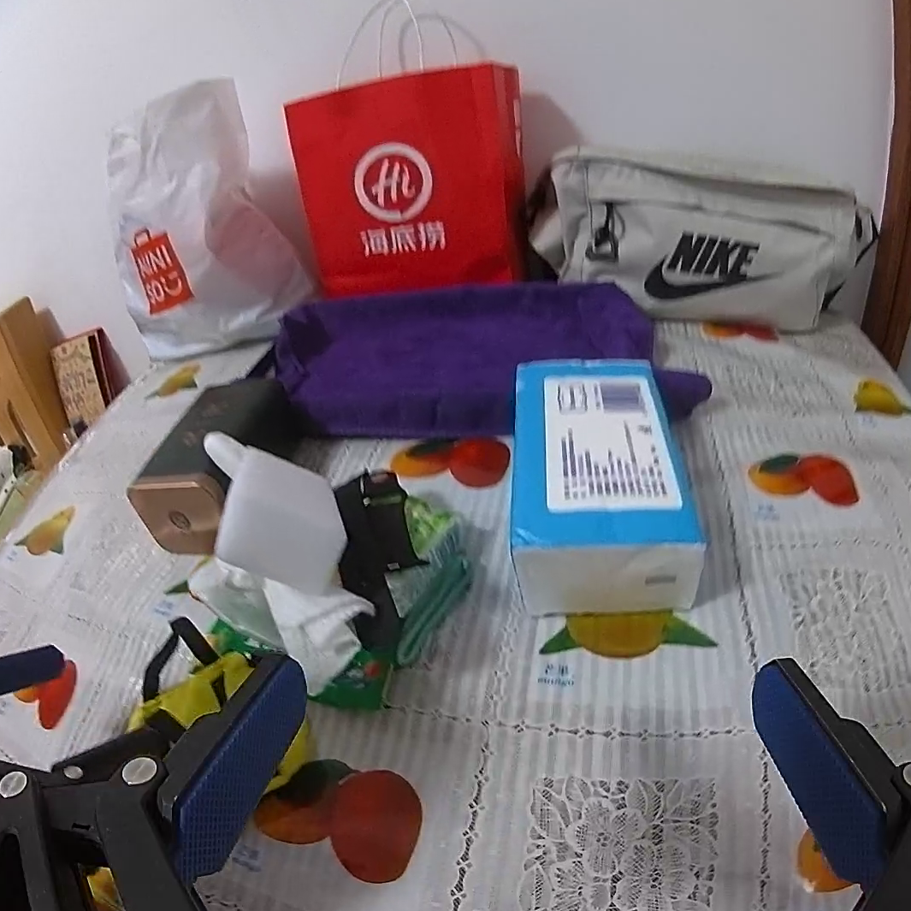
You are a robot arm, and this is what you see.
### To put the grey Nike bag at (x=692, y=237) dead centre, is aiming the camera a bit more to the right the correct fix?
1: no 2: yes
2

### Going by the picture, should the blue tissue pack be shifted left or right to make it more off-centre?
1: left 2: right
2

